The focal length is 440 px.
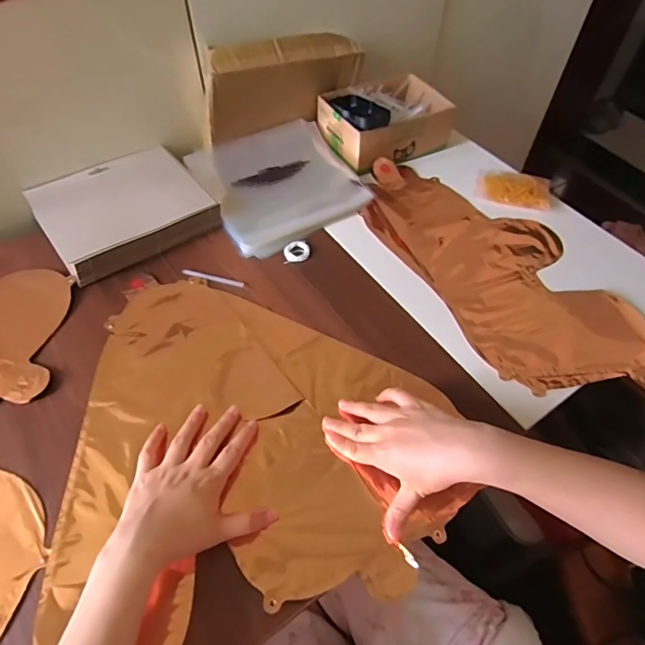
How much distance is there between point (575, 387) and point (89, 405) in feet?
1.69

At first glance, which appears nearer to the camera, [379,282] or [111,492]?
[111,492]

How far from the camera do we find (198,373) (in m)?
0.48

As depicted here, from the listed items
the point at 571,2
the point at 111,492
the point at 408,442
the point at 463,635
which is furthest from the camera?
the point at 571,2

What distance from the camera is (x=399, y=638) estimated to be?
1.517ft

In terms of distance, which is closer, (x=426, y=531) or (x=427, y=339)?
(x=426, y=531)

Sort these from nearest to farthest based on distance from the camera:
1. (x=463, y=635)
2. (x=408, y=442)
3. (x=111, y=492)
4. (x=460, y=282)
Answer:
(x=408, y=442), (x=111, y=492), (x=463, y=635), (x=460, y=282)

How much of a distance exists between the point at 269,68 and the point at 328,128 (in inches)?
4.83

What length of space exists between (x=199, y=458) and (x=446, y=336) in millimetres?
301

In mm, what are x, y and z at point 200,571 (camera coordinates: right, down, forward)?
(-100, 206, 364)

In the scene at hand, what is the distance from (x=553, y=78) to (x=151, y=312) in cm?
115.5

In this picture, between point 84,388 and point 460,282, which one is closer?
point 84,388

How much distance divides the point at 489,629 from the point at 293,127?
739mm

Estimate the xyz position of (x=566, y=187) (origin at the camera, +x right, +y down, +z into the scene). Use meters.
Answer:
(1.296, -0.711, 2.321)

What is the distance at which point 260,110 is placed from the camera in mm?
690

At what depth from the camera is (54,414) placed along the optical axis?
0.46m

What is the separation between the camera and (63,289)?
55.0 cm

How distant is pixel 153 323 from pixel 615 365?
534 millimetres

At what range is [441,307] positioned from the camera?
539 mm

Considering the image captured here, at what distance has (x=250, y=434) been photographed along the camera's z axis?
43.3 centimetres

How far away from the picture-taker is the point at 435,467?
1.172 feet

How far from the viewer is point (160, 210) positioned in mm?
606

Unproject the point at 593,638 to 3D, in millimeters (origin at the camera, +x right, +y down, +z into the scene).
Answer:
(424, 494, 657)
